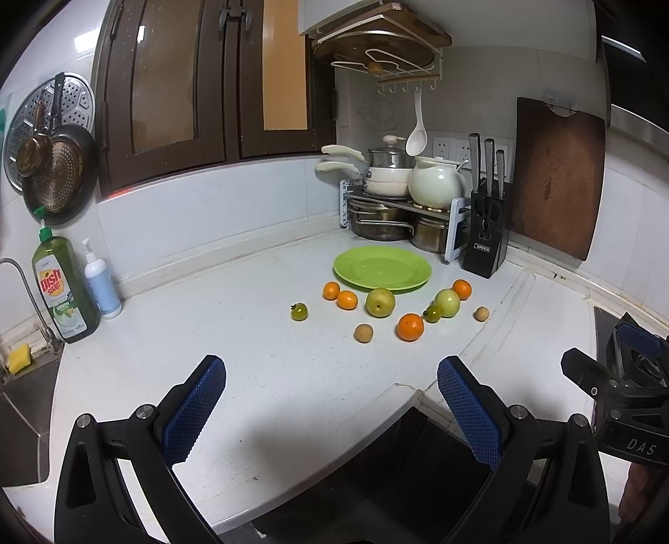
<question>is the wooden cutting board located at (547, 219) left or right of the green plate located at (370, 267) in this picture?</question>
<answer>right</answer>
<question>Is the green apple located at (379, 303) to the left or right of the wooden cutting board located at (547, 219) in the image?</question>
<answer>left</answer>
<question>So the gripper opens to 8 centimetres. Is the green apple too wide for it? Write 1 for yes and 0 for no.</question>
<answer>0</answer>
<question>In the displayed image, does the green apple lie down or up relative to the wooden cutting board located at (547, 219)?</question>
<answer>down</answer>
